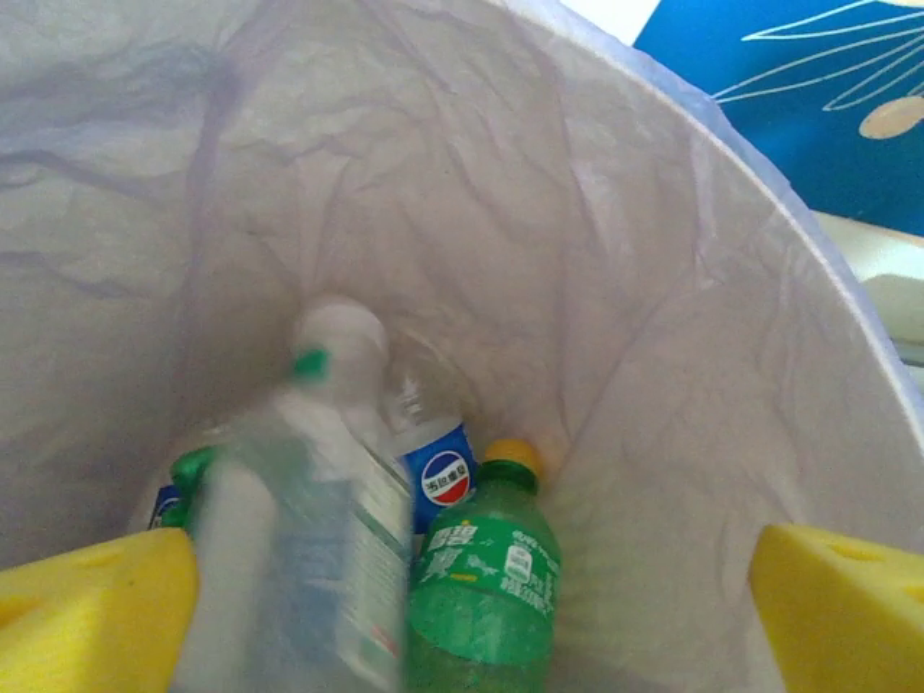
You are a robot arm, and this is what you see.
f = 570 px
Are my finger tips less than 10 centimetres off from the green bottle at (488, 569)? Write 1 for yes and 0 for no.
0

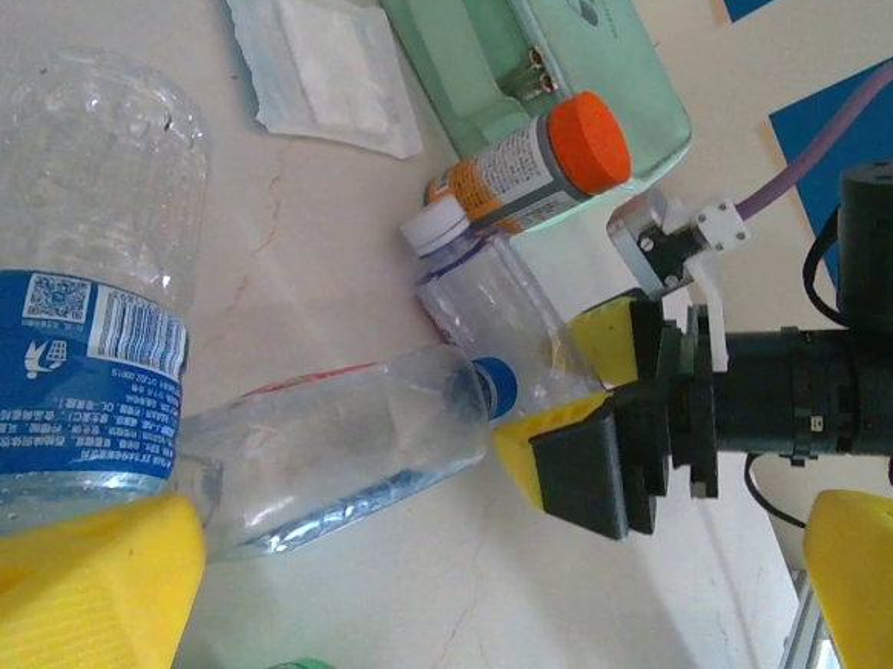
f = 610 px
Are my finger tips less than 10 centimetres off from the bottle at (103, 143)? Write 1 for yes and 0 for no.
0

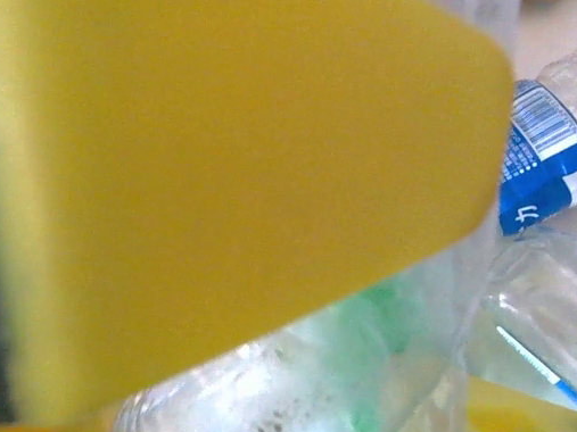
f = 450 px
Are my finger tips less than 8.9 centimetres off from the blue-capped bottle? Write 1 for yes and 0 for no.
0

